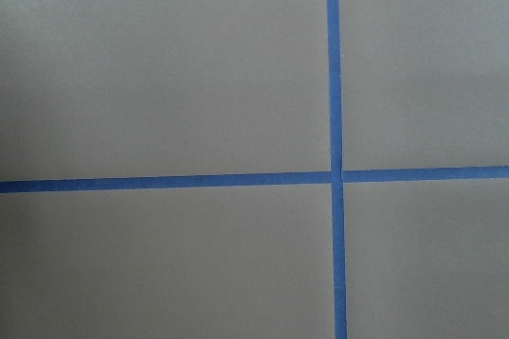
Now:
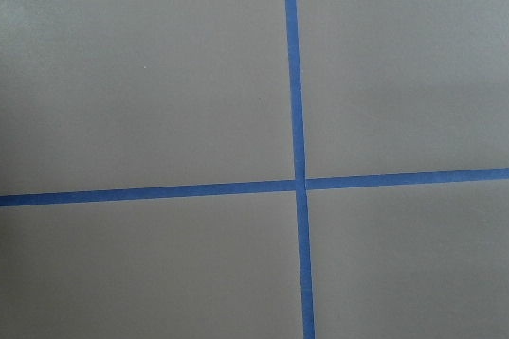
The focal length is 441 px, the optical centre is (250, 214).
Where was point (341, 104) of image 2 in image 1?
[383, 92]
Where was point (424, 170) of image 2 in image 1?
[469, 165]
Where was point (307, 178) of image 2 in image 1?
[344, 170]
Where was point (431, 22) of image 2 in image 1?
[483, 5]
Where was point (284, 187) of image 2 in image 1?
[319, 179]
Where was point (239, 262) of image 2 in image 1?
[269, 257]
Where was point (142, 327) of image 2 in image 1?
[166, 321]
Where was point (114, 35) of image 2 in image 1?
[142, 12]
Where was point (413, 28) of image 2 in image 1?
[463, 12]
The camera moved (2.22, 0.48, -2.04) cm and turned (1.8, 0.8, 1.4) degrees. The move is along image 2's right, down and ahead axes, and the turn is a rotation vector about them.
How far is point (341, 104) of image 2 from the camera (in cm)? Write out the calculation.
In image 1: (383, 92)
Lens distortion: small
With the camera's turn undone = (383, 92) rotated by (-1.8, -0.8, -1.4) degrees = (372, 104)
Shift in x = 372 - 341 = 31 px
Pixels from centre = 372 - 250 = 122 px
Depth = (focal length * move right - pixels from centre * move ahead) / shift = (441 * 2.22 - 122 * (-2.04)) / 31 = (979.02 - (-248.88)) / 31 = 1227.9 / 31 = 39.6 cm
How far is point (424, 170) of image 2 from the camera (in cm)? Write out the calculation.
In image 1: (469, 165)
Lens distortion: small
With the camera's turn undone = (469, 165) rotated by (-1.8, -0.8, -1.4) degrees = (460, 174)
Shift in x = 460 - 424 = 36 px
Pixels from centre = 460 - 250 = 210 px
Depth = (focal length * move right - pixels from centre * move ahead) / shift = (441 * 2.22 - 210 * (-2.04)) / 36 = (979.02 - (-428.4)) / 36 = 1407.42 / 36 = 39.1 cm
